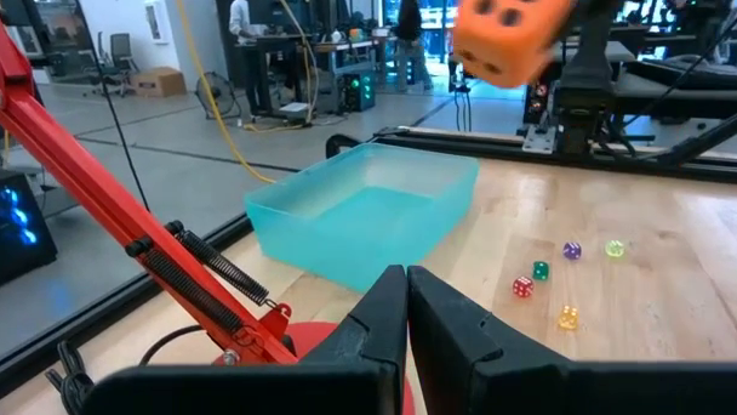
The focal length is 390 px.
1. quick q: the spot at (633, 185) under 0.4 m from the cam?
no
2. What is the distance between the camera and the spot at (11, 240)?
approximately 1.894 m
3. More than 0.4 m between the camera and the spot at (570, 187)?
yes
